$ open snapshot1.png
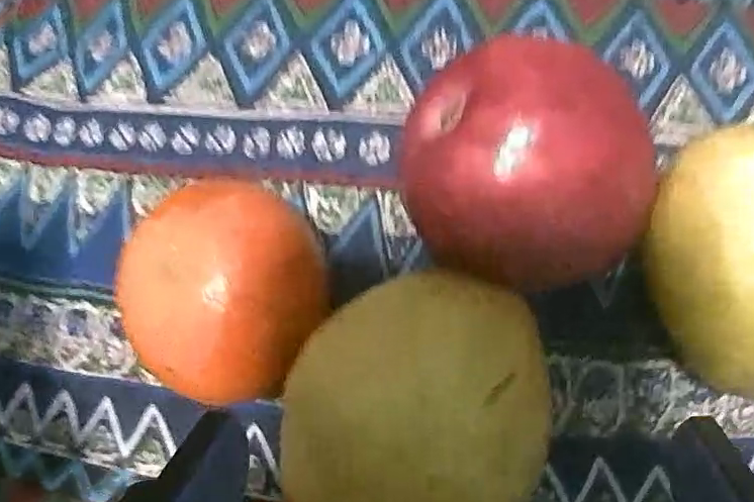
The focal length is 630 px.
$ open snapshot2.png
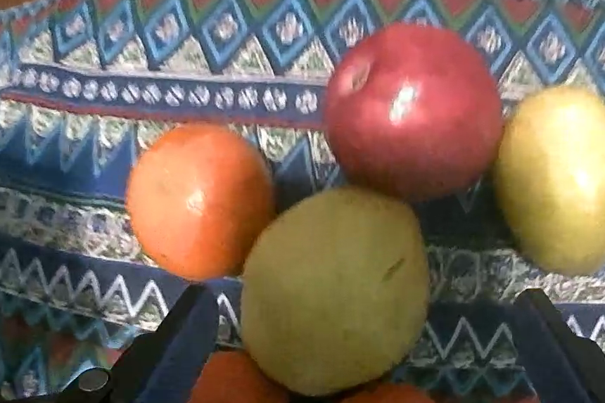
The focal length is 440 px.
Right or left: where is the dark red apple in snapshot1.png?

right

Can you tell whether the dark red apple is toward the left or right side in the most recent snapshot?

right

